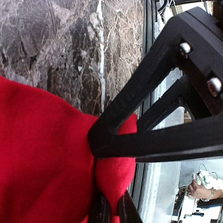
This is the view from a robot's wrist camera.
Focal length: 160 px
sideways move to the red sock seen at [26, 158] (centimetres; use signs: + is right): -4
